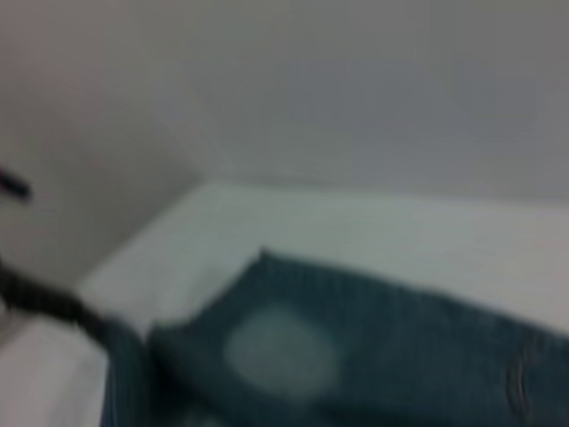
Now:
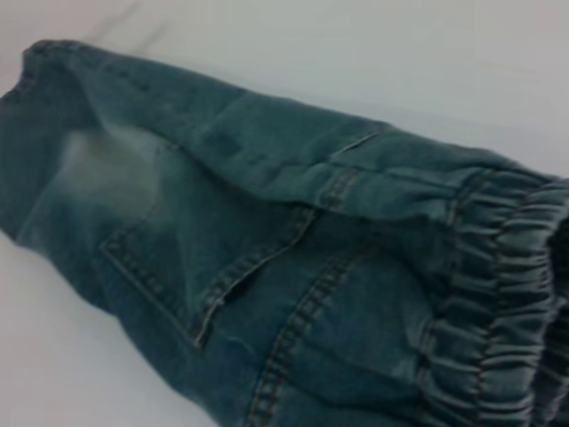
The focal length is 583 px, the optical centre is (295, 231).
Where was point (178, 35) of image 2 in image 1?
[358, 237]
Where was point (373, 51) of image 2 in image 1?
[513, 259]
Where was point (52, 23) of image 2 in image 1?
[263, 223]
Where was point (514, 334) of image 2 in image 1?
out of view
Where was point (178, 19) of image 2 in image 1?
[359, 226]
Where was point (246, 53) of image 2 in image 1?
[410, 253]
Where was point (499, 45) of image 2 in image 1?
out of view
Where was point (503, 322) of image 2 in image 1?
out of view
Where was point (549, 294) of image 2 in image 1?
out of view
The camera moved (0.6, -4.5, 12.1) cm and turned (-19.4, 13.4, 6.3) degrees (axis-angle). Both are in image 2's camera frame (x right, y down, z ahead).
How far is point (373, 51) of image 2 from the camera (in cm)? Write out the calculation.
In image 1: (513, 259)
Lens distortion: small
Corrected for the turn = (513, 259) rotated by (19.4, -13.4, -6.3) degrees = (364, 43)
Parallax in x = 364 - 373 = -9 px, too small to triangulate
Depth by eye: about 38.7 cm
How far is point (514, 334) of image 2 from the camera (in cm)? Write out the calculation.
In image 1: out of view, so can't triangulate
Depth by eye: about 20.5 cm
